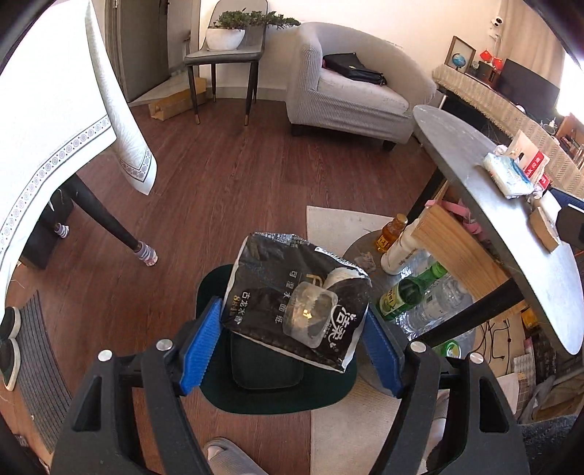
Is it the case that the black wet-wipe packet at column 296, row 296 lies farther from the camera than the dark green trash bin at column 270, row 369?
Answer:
no
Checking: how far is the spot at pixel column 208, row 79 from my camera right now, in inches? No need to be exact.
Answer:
48in
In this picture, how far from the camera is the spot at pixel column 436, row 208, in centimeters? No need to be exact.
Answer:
28cm
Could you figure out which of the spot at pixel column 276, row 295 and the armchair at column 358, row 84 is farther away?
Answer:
the armchair at column 358, row 84
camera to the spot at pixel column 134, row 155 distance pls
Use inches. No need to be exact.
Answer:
12in
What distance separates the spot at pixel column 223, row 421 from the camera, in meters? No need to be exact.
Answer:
0.39m
